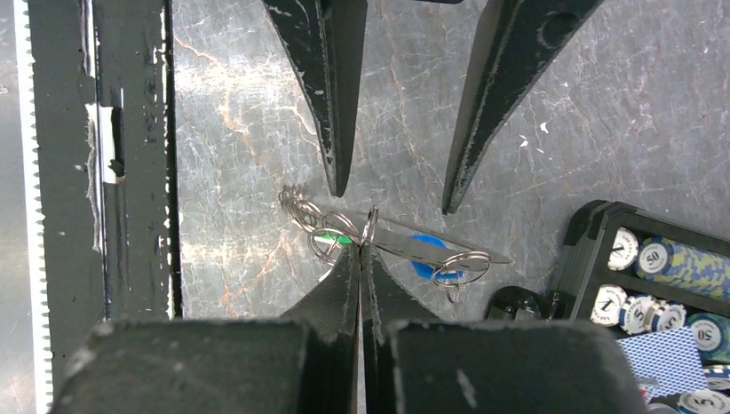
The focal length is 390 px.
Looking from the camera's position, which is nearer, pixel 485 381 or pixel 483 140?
pixel 485 381

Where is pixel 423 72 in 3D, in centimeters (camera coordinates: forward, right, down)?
(36.1, 5.5, -12.7)

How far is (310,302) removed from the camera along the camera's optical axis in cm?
9.0

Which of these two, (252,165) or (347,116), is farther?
(252,165)

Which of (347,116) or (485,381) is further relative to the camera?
(347,116)

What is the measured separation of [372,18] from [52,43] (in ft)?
0.937

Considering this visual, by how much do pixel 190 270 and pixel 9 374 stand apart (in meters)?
0.194

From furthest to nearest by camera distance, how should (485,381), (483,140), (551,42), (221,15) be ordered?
(221,15), (483,140), (551,42), (485,381)

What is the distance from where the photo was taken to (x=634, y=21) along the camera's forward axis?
0.369 meters

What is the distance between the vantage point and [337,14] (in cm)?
10.5

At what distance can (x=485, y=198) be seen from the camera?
1.224ft

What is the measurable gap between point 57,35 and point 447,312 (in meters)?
0.438

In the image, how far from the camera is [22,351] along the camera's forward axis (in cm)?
35.7

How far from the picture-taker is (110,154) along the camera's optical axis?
1.146 feet

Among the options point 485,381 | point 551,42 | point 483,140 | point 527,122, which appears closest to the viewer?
point 485,381

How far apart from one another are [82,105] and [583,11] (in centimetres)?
40.0

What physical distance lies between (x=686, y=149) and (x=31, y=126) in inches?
24.57

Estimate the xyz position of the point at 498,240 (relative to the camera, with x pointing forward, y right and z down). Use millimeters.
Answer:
(377, 131, 33)

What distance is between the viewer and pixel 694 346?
314mm

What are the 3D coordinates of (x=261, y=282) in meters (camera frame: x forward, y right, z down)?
(0.367, -0.099, 0.072)

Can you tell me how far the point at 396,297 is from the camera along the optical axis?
0.304ft

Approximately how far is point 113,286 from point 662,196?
1.783 feet

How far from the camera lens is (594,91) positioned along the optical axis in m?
0.372
